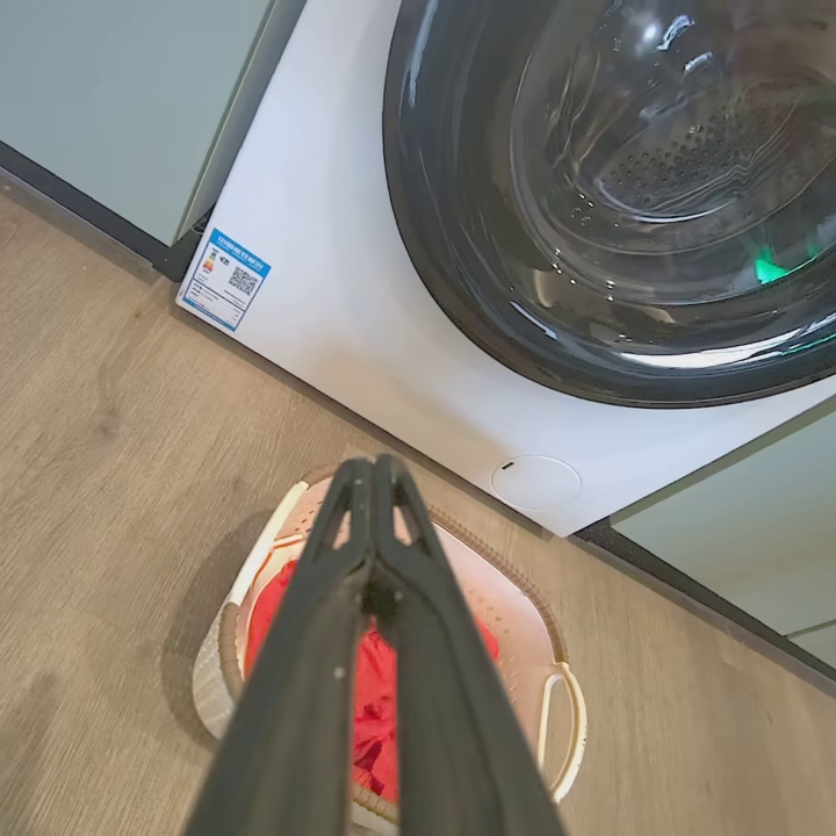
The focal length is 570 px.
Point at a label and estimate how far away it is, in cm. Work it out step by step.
Position in the image: (222, 286)
Edge pixels: (197, 264), (254, 297)
Span in pixels = sqrt((254 - 197)**2 + (297 - 264)**2) = 66 px
True span ~ 6.8 cm
Depth = focal length * true span / span in pixels = 570 * 6.8 / 66 = 58.7 cm
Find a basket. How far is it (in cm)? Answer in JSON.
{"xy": [506, 605], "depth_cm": 54.0}
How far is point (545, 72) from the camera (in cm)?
42.7
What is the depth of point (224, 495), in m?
0.584
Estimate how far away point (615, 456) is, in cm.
67.5
